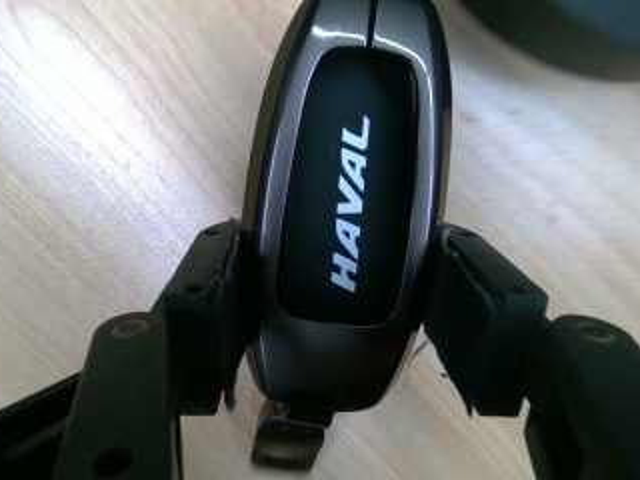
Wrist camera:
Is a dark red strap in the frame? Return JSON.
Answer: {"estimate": false}
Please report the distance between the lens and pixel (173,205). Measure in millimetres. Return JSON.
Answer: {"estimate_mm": 137}
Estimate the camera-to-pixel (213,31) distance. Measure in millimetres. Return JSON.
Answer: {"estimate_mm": 127}
